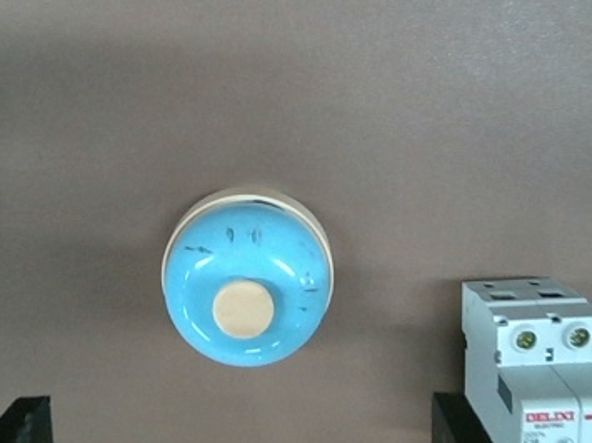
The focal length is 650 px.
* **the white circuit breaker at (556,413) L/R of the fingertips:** right
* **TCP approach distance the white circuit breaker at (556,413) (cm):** 3
